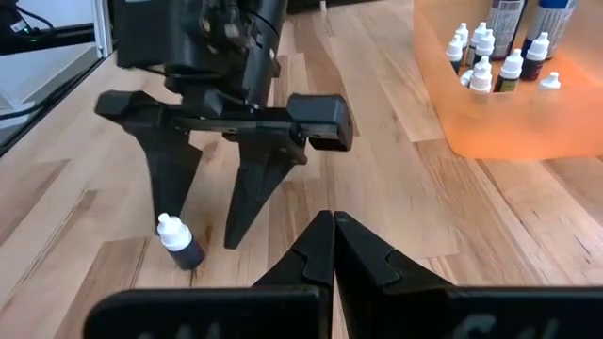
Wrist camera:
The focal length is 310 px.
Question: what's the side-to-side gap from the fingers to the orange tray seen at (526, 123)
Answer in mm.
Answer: 160 mm to the right

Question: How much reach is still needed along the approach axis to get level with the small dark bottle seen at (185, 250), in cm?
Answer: around 7.2 cm

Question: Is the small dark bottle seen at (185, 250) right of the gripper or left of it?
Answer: left

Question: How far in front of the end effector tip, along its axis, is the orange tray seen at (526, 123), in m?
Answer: around 0.134 m

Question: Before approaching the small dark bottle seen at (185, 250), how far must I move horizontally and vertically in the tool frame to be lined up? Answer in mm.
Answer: 88 mm to the left / 63 mm down

